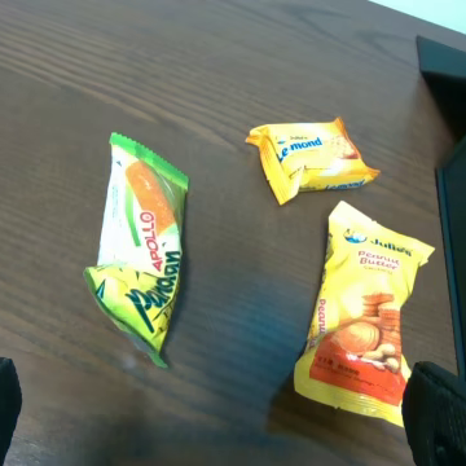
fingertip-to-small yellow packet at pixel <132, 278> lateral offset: left 3 centimetres
